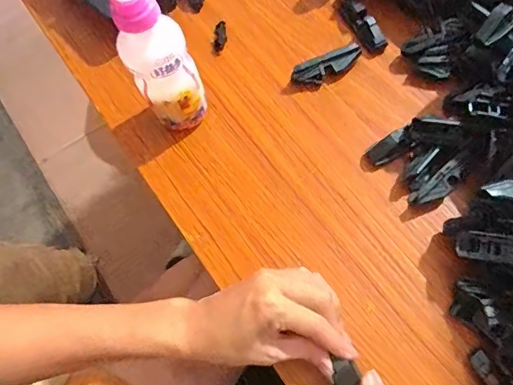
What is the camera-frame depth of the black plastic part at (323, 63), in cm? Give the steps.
Edge pixels: (290, 80), (362, 51)
True size across the line of sight ≈ 7.5 cm
Size in pixels = √((362 − 290)² + (80 − 51)²) = 78 px
Focal length ≈ 460 px
Depth = focal length × true size ÷ size in pixels = 460 × 7.5 ÷ 78 = 44.2 cm
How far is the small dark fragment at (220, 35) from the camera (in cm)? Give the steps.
Edge pixels: (222, 20), (217, 54)
True size across the line of sight ≈ 3.6 cm
Size in pixels = √((222 − 217)² + (54 − 20)²) = 34 px
Depth = focal length × true size ÷ size in pixels = 460 × 3.6 ÷ 34 = 48.7 cm
